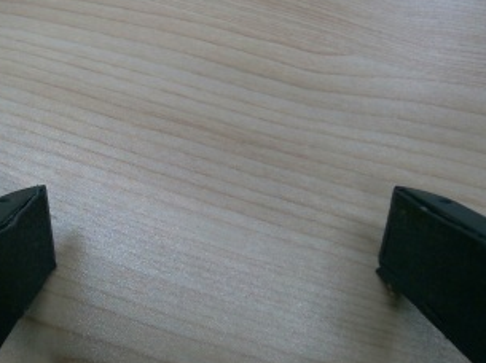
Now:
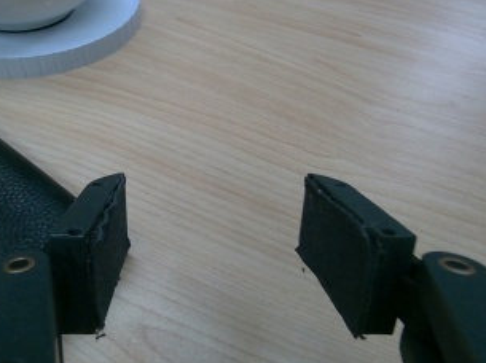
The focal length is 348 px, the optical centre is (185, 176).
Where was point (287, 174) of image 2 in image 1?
[274, 87]
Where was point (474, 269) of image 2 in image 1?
on the gripper
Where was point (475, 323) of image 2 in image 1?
on the gripper
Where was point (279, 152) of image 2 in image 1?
[261, 55]
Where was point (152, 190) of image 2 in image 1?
[69, 136]
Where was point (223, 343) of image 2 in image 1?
out of view
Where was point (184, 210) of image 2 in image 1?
[119, 163]
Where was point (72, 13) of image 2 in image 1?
out of view
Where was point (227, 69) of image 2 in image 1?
out of view
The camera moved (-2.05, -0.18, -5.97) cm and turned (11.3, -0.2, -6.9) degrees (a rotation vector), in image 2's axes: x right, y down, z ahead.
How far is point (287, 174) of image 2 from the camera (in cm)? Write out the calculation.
Match in image 1: (274, 87)
Lens distortion: small
With the camera's turn undone = (274, 87) rotated by (-11.3, 0.2, 6.9) degrees = (279, 168)
Parallax in x = 279 - 287 = -8 px, too small to triangulate
Estimated depth ≈ 18.7 cm
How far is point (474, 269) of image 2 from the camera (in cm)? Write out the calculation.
Match in image 1: it moves with the camera, so can't triangulate
Estimated depth ≈ 6.5 cm
